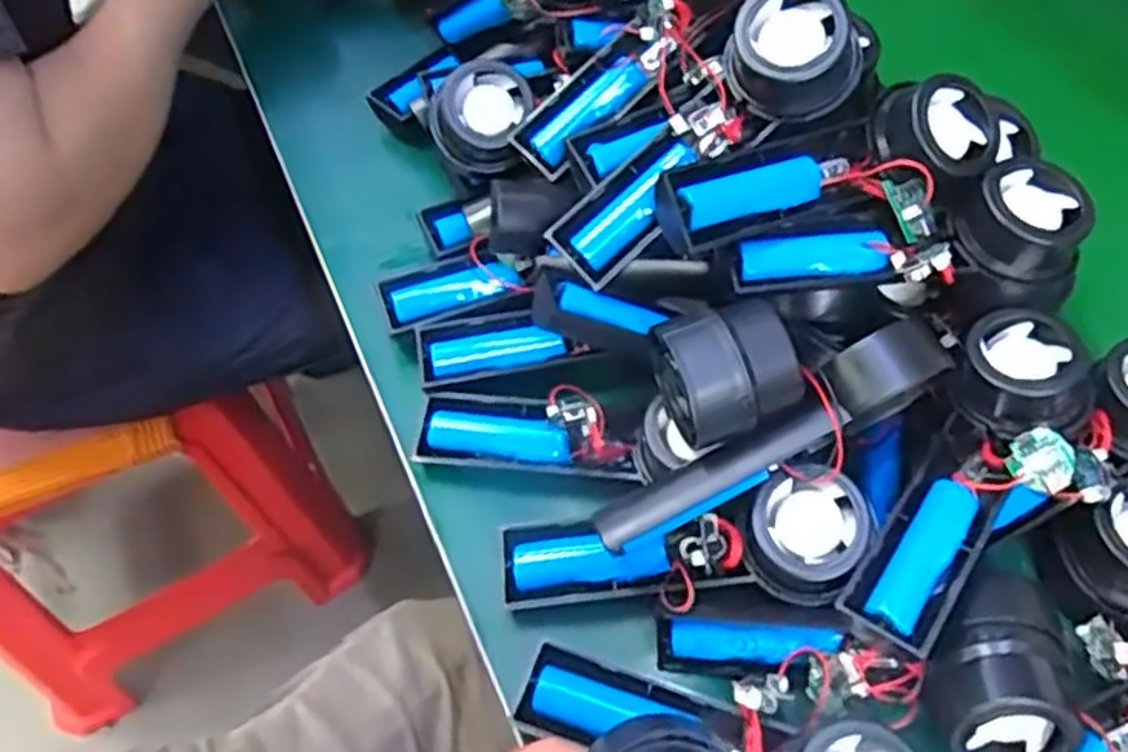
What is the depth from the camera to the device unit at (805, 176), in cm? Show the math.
Edges: (656, 217), (993, 118)
Actual size across the line of sight ~ 15.6 cm
Apparent size = sqrt((993 - 656)**2 + (217 - 118)**2) = 351 px
Focal length ~ 880 px
Distance = focal length * actual size / apparent size = 880 * 15.6 / 351 = 39.1 cm
